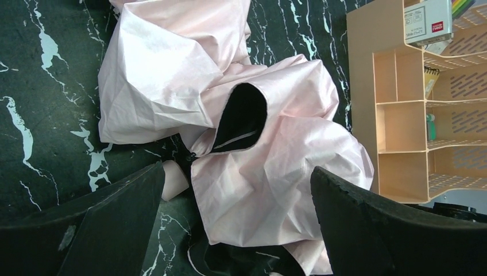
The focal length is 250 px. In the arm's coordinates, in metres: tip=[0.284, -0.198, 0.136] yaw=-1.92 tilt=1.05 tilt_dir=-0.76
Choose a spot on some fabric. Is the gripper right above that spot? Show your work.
Fabric: pixel (276, 94)
Where the gripper would land: (214, 167)
Offset right in the picture ≈ 0.021 m
Offset up in the picture ≈ 0.046 m
Picture right, in the arm's axes = (cos(yaw), sin(yaw)) = (cos(-1.92), sin(-1.92)) = (-0.342, -0.940)
Picture up, in the arm's axes = (-sin(yaw), cos(yaw)) = (0.940, -0.342)
Move = offset right × picture right + offset up × picture up = 0.021 × (-0.342, -0.940) + 0.046 × (0.940, -0.342) = (0.036, -0.035) m
Goal = tip + move = (0.284, -0.198) + (0.036, -0.035) = (0.320, -0.233) m
Distance to move = √(0.036² + (-0.035)²) = 0.050 m
Lined up (within 0.02 m)? 0.050 ≥ 0.02, so no
